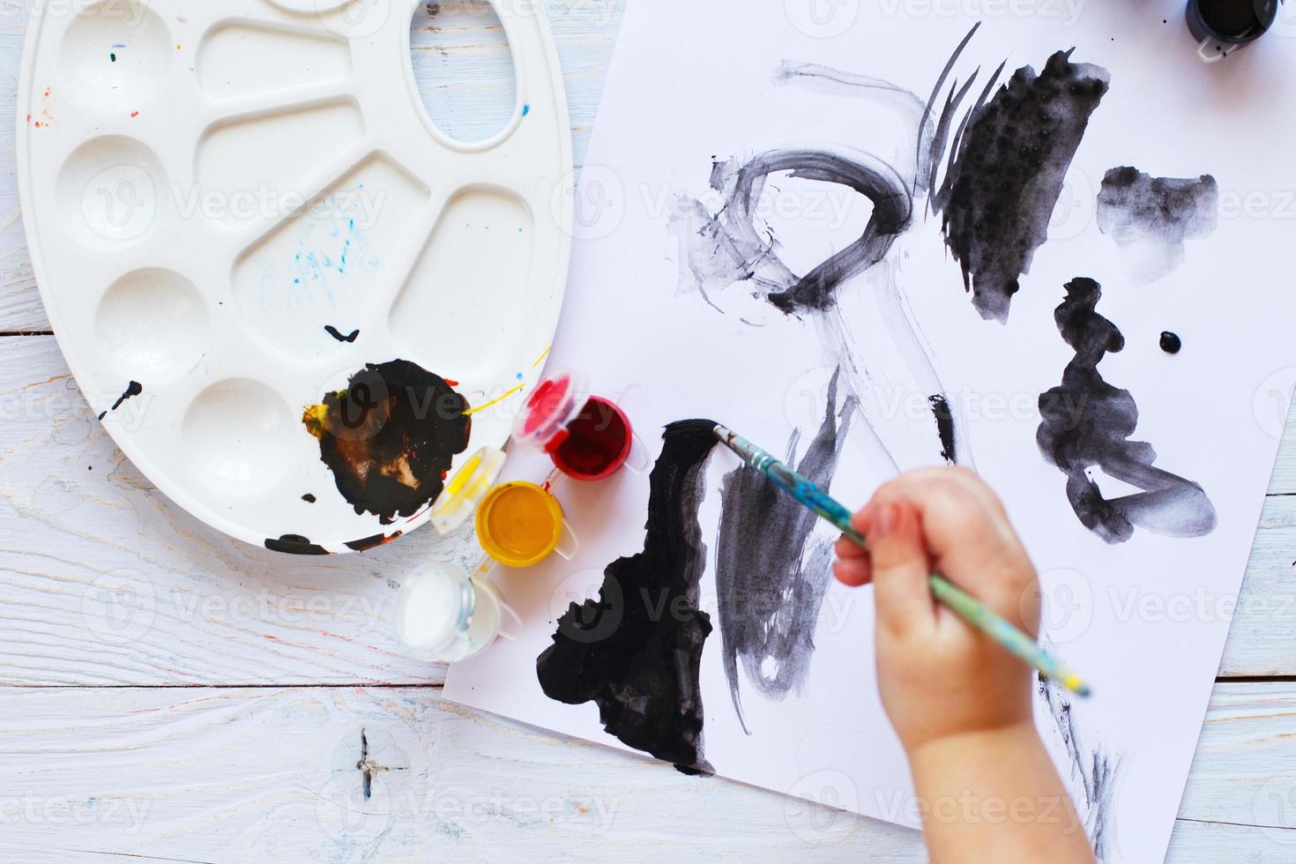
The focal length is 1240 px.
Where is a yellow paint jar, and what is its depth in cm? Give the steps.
Pixel: (523, 525)
Endpoints: (477, 510), (576, 543)
Span in pixels = √((576 - 477)² + (543 - 510)²) = 104 px
Actual span ≈ 3.2 cm
Depth = focal length × actual span / span in pixels = 1240 × 3.2 / 104 = 38.2 cm
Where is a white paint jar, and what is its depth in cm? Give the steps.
Pixel: (447, 613)
Endpoints: (397, 607), (515, 620)
Span in pixels = √((515 - 397)² + (620 - 607)²) = 119 px
Actual span ≈ 3.6 cm
Depth = focal length × actual span / span in pixels = 1240 × 3.6 / 119 = 37.5 cm
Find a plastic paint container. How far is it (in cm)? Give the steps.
Pixel: (579, 430)
Endpoints: (526, 400), (644, 468)
Span in pixels = √((644 - 526)² + (468 - 400)²) = 136 px
Actual span ≈ 4.2 cm
Depth = focal length × actual span / span in pixels = 1240 × 4.2 / 136 = 38.3 cm
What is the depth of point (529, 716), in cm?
38.8
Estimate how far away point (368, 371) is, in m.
0.388
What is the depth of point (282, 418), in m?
0.391
